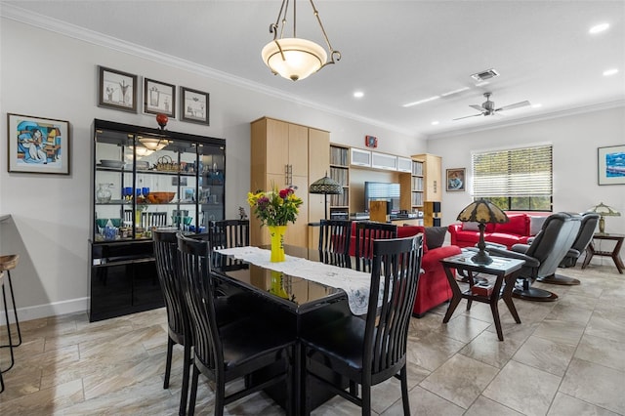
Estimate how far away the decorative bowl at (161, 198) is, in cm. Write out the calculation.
Endpoints: (146, 197), (174, 197)
True span: about 32.0 cm
Span in the image = 174 - 146 = 28 px
Focal length: about 300 px
Depth = focal length * true span / span in the image = 300 * 32.0 / 28 = 342.9 cm
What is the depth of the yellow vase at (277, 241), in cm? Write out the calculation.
Endpoints: (277, 225), (277, 262)
True span: about 26.9 cm
Span in the image = 262 - 225 = 37 px
Depth = focal length * true span / span in the image = 300 * 26.9 / 37 = 218.1 cm
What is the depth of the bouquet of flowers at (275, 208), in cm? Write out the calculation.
Endpoints: (247, 201), (303, 201)
True span: about 38.2 cm
Span in the image = 303 - 247 = 56 px
Depth = focal length * true span / span in the image = 300 * 38.2 / 56 = 204.6 cm
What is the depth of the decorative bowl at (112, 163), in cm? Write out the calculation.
Endpoints: (99, 162), (124, 164)
True span: about 25.8 cm
Span in the image = sqrt((124 - 99)^2 + (164 - 162)^2) = 25 px
Depth = focal length * true span / span in the image = 300 * 25.8 / 25 = 309.6 cm
